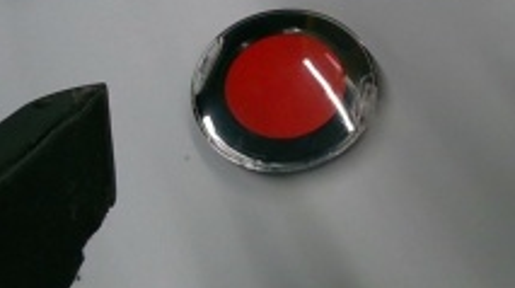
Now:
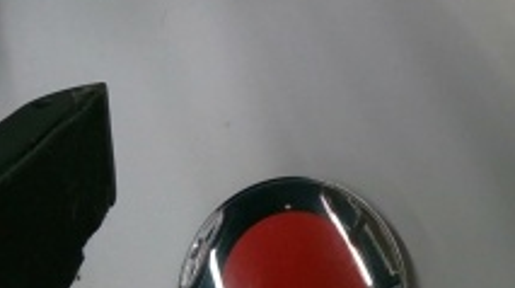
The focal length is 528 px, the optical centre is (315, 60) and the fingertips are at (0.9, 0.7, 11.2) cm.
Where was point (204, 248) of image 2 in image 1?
[209, 64]
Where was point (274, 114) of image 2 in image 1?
out of view
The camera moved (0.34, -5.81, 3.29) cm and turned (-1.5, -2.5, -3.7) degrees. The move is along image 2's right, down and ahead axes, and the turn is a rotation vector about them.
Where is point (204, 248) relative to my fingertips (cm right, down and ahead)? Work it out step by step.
Same point in image 1: (209, 64)
Lens distortion: small
Corrected for the turn = (209, 64) rotated by (1.5, 2.5, 3.7) degrees = (233, 44)
Parallax in y = 44 − 248 = -204 px
Pixels from centre = 44 − 60 = -16 px
Depth = (focal length × move down − pixels from centre × move ahead) ÷ parallax = (528 × (-5.81) − (-16) × 3.29) ÷ (-204) = (-3067.68 − (-52.64)) ÷ (-204) = -3015.04 ÷ (-204) = 14.8 cm
Right of the camera = (x − centre x) × depth ÷ focal length = (204 − 315) × 14.8 ÷ 528 = -3.1 cm
Down from the camera = (y − centre y) × depth ÷ focal length = (248 − 60) × 14.8 ÷ 528 = 5.3 cm
Offset = (right, down, depth) − fingertips = (-3.1, 5.3, 14.8) − (0.9, 0.7, 11.2) = (-4.0, 4.6, 3.6) cm
Would closing now pinch that exact spot? no
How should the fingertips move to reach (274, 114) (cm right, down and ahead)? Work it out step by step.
Same point in image 1: out of view, so can't triangulate
Depth by eye ≈ 18.1 cm
Right of the camera = (x − centre x) × depth ÷ focal length = (274 − 315) × 18.1 ÷ 528 = -1.4 cm
Down from the camera = (y − centre y) × depth ÷ focal length = (114 − 60) × 18.1 ÷ 528 = 1.9 cm
Offset = (right, down, depth) − fingertips = (-1.4, 1.9, 18.1) − (0.9, 0.7, 11.2) = (-2.3, 1.2, 6.9) cm
Would closing now pinch that exact spot? no
